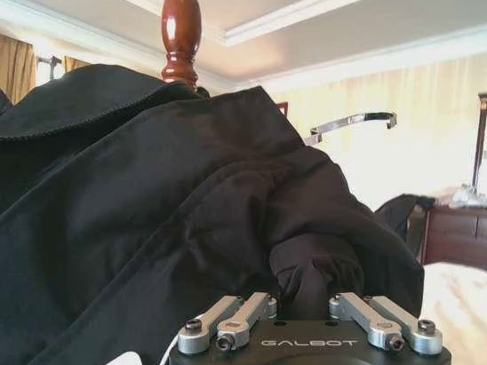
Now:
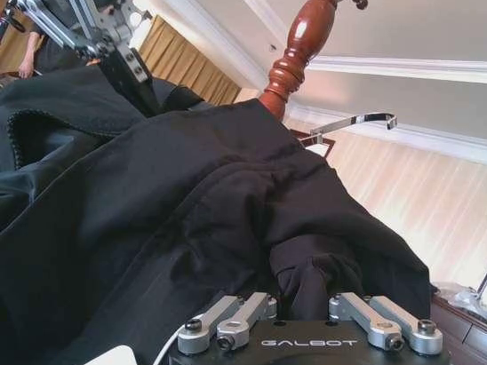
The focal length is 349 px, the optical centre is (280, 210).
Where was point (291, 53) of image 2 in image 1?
[172, 57]
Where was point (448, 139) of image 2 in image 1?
[390, 54]
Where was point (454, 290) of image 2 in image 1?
[450, 193]
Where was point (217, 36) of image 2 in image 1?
[131, 52]
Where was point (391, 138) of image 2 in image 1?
[337, 76]
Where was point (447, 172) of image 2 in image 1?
[402, 86]
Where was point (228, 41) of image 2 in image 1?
[144, 51]
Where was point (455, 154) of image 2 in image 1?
[402, 65]
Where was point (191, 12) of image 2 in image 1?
[95, 39]
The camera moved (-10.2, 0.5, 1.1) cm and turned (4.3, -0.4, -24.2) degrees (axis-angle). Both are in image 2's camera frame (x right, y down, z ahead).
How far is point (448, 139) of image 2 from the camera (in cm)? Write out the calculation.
Match in image 1: (390, 54)
Lens distortion: small
With the camera's turn undone = (390, 54) rotated by (-4.3, 0.4, 24.2) degrees = (438, 141)
Shift in x = 438 - 448 = -10 px
Pixels from centre = 438 - 280 = 158 px
Depth = (focal length · move right - pixels from centre · move ahead) / shift = (349 · (-10.2) - 158 · 1.1) / (-10) = (-3559.8 - 173.8) / (-10) = -3733.6 / (-10) = 373.4 cm
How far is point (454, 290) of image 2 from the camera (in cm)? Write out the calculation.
Match in image 1: (450, 193)
Lens distortion: small
With the camera's turn undone = (450, 193) rotated by (-4.3, 0.4, 24.2) degrees = (441, 291)
Shift in x = 441 - 454 = -13 px
Pixels from centre = 441 - 280 = 161 px
Depth = (focal length · move right - pixels from centre · move ahead) / shift = (349 · (-10.2) - 161 · 1.1) / (-13) = (-3559.8 - 177.1) / (-13) = -3736.9 / (-13) = 287.5 cm
